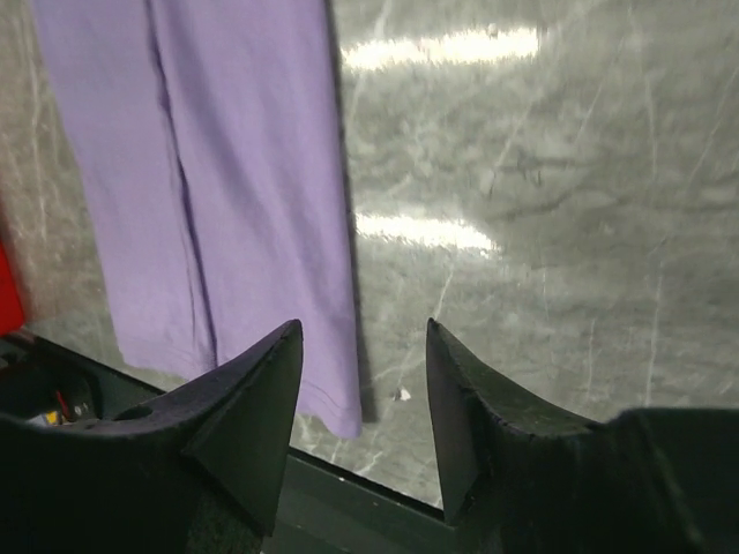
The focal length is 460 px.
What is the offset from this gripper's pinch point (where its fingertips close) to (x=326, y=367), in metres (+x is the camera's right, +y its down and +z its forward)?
(-0.025, 0.036, 0.116)

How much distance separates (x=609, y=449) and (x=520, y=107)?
0.552ft

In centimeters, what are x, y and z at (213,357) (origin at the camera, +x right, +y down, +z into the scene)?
(-12.2, 6.1, 33.2)

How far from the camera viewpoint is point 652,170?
0.16 metres

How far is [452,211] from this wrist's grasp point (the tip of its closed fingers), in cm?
8.4

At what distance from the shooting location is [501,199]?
193 millimetres

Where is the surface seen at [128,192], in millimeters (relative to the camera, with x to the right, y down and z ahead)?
(-177, -58, 319)

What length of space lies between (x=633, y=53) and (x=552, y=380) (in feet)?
0.44

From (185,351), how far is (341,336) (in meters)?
0.15

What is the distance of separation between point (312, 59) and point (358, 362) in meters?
0.16

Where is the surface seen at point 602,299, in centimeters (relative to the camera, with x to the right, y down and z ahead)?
(9.2, 1.0, 18.5)

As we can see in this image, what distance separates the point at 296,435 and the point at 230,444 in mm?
253

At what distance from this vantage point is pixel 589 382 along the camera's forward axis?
0.20m

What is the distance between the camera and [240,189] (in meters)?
0.27

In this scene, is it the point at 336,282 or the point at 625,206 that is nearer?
the point at 625,206

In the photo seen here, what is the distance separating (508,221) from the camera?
195mm

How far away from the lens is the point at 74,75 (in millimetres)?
315

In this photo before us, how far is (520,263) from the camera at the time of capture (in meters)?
0.20

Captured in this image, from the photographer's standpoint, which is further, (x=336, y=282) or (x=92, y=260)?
(x=92, y=260)

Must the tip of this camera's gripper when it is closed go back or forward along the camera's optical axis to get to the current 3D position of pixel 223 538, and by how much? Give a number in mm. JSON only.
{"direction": "back", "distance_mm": 71}

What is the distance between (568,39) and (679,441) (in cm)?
17.0

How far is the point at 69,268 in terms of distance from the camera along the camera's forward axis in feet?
1.33

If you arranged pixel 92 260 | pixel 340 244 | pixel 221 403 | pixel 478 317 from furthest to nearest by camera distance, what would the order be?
pixel 92 260, pixel 340 244, pixel 478 317, pixel 221 403

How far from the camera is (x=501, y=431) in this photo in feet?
0.20

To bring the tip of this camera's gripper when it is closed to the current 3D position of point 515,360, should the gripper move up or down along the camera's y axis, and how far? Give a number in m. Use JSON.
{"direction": "down", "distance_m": 0.022}

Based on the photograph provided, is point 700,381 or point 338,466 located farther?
point 338,466

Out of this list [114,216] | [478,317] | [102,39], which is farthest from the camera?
[114,216]
